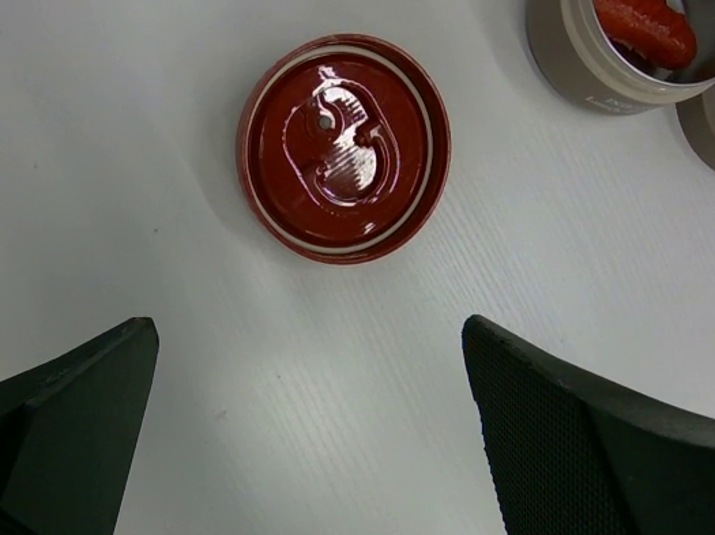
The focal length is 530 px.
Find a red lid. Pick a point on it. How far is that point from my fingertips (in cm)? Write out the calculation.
Where the fingertips would meet: pixel (304, 330), depth ≈ 14.9 cm
Red lid: pixel (343, 142), depth ≈ 28.1 cm
Forward = object depth − fingertip depth = 28.1 − 14.9 = 13.2 cm
Right of the fingertips ≈ 2.2 cm
Down from the fingertips ≈ -8.2 cm
Distance = √(forward² + right² + down²) = √(13.2² + 2.2² + (-8.2)²) = 15.7 cm
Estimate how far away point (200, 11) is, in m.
0.292
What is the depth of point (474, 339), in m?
0.141
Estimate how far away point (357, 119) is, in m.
0.280
